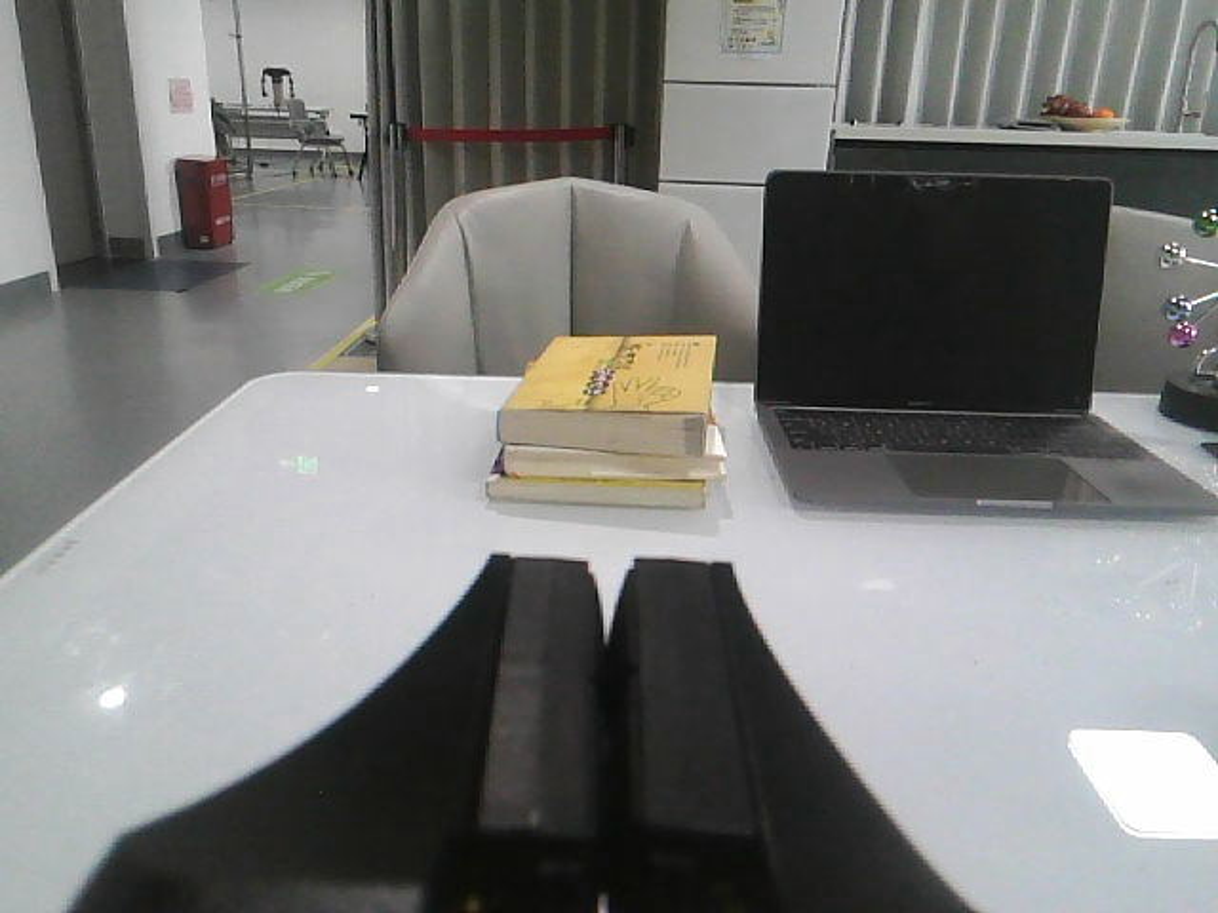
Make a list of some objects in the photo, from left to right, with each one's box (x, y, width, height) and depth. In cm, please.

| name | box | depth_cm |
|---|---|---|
| beige armchair | [379, 179, 378, 201] | 113.9 |
| yellow book | [485, 472, 223, 36] | 63.3 |
| yellow book | [499, 335, 217, 121] | 65.8 |
| laptop | [756, 171, 462, 344] | 81.9 |
| white square paper | [1070, 730, 148, 109] | 39.2 |
| beige armchair | [1094, 205, 124, 189] | 105.8 |
| molecular model | [1159, 207, 59, 158] | 81.4 |

